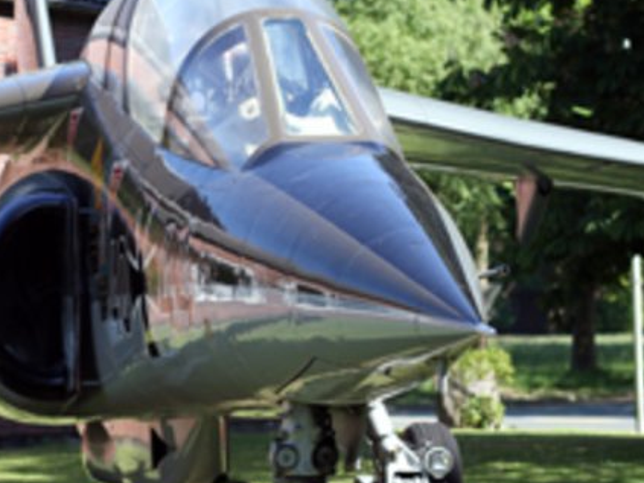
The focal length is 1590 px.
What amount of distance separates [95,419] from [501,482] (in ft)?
31.3

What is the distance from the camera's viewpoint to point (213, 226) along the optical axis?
19.8 feet

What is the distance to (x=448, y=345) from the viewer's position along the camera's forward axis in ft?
16.3

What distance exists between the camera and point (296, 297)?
17.6 feet

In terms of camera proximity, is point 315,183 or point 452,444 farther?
point 452,444

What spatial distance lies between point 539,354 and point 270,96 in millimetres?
52304

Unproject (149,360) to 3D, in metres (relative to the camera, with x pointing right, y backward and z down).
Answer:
(-0.74, -6.83, 0.51)

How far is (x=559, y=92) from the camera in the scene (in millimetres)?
19254

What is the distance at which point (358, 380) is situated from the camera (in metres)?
5.42

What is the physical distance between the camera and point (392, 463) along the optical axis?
8.98m

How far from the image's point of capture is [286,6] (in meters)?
6.79

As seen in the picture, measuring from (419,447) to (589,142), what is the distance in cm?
237

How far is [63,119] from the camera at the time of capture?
28.0 ft

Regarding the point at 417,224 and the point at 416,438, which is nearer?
the point at 417,224

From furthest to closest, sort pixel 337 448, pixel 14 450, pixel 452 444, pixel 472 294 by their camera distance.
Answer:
pixel 14 450, pixel 452 444, pixel 337 448, pixel 472 294

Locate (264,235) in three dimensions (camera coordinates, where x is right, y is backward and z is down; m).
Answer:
(-0.21, -5.66, -0.02)

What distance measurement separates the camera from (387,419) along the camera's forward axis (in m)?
9.60

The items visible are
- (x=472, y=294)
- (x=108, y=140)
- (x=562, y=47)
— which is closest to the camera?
(x=472, y=294)

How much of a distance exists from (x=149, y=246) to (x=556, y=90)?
13.2 meters

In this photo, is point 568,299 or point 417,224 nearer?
point 417,224

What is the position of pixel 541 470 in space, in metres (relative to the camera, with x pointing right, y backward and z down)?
(2.50, -18.37, 2.61)

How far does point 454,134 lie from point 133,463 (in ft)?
10.4

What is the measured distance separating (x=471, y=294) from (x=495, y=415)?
21671 mm
